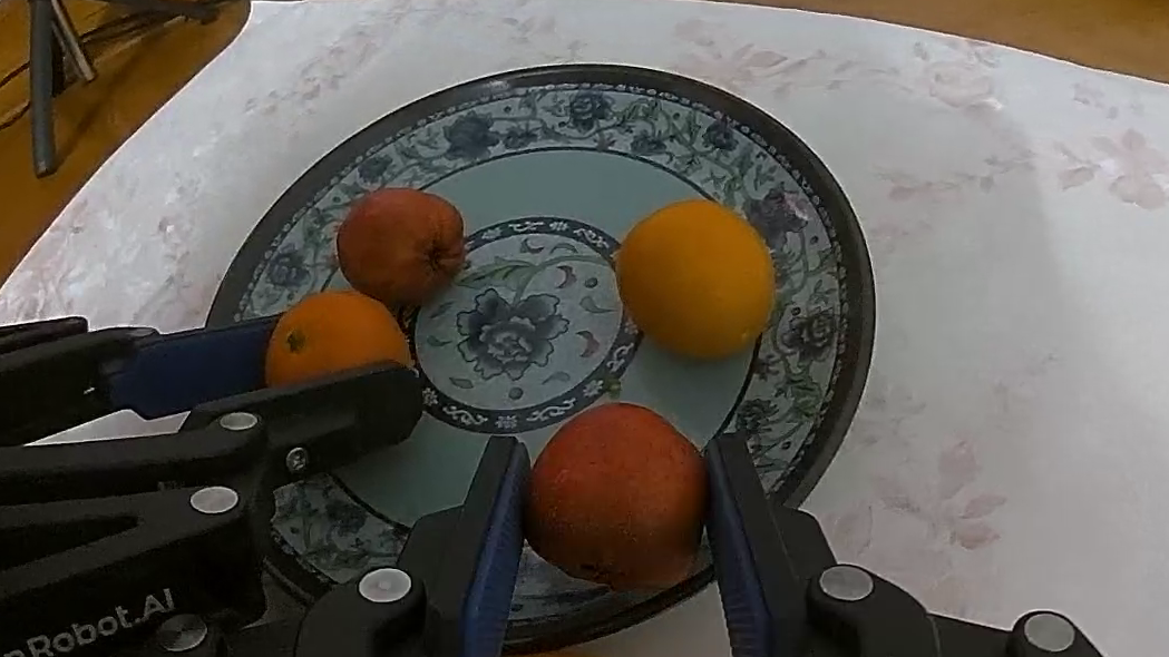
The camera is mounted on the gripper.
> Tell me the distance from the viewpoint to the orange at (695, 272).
14.2 centimeters.
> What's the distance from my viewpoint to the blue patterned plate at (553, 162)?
21.0 centimeters.
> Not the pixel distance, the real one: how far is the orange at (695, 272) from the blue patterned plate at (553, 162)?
8.5 centimeters.
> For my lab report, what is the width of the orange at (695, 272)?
3.3 centimeters.
